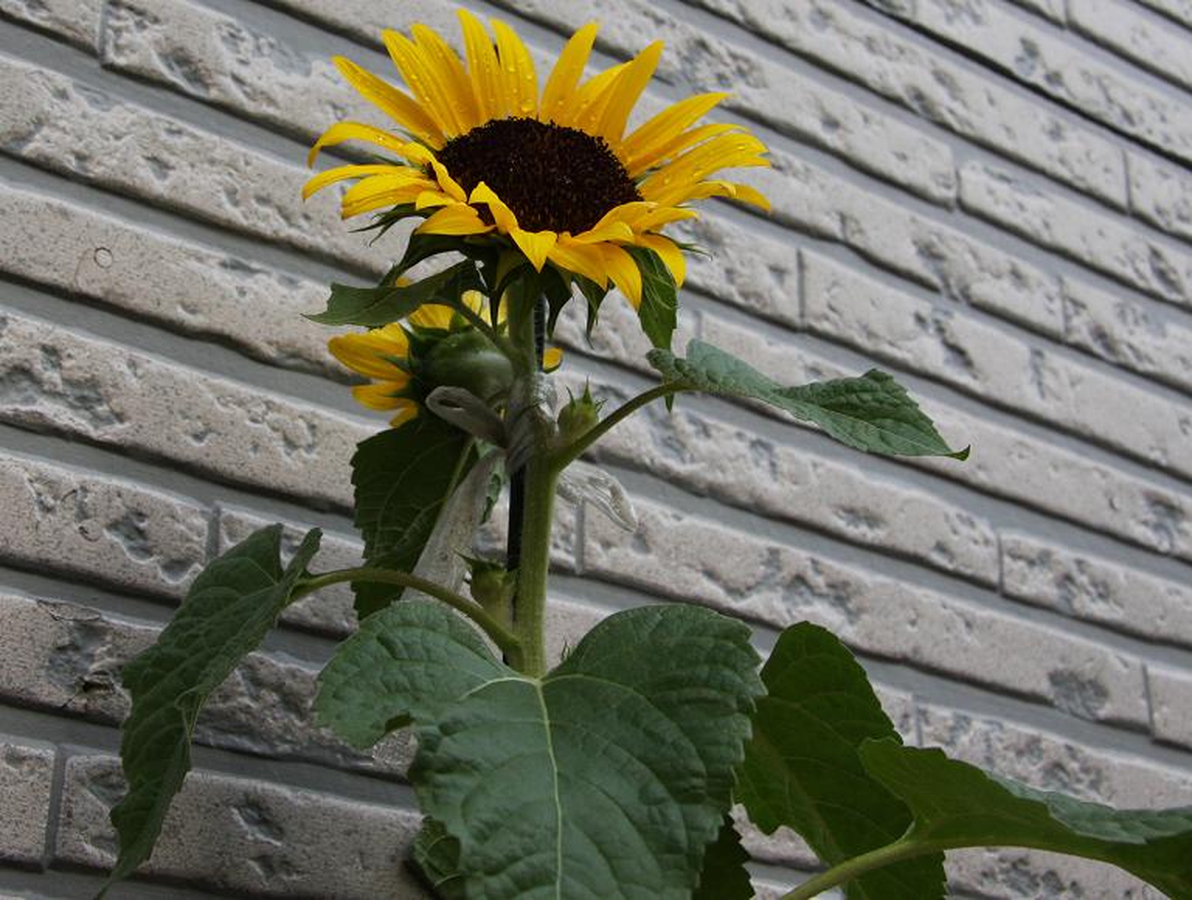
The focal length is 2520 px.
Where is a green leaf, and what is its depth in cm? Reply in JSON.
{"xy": [193, 677], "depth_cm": 79.7}
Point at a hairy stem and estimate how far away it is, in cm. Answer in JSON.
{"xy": [421, 587], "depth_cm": 81.1}
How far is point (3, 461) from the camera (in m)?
0.900
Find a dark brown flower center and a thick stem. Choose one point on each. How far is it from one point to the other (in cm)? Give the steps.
Dark brown flower center: pixel (540, 173), depth ≈ 81.7 cm
Thick stem: pixel (531, 491), depth ≈ 82.8 cm
Offset in the image plane ≈ 10.3 cm
Depth offset = 82.8 - 81.7 = 1.1 cm
Distance = √(offset in the image plane² + depth offset²) = √(10.3² + 1.1²) = 10.4 cm
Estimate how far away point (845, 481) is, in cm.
116.2
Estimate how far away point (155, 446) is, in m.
0.937
